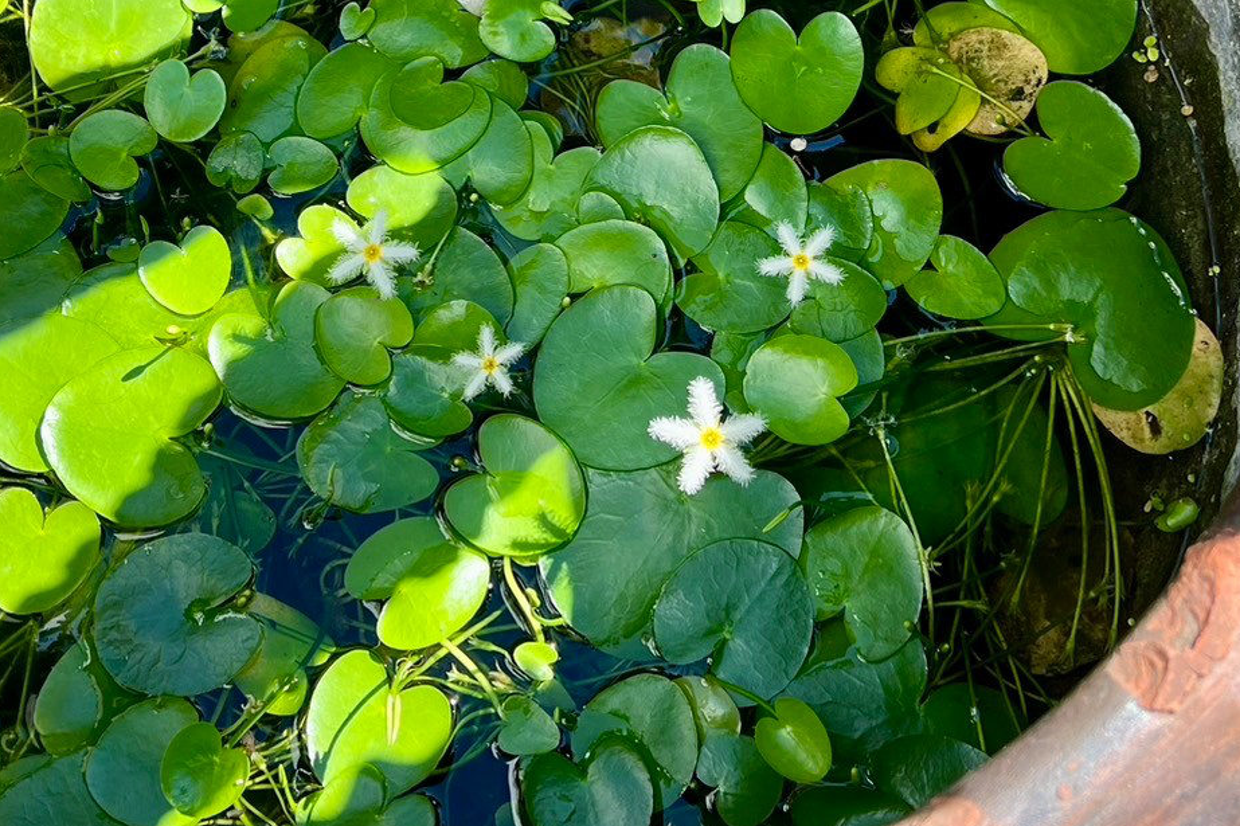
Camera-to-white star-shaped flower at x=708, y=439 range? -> 48.9 cm
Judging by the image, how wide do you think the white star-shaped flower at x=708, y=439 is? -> 3.0 cm
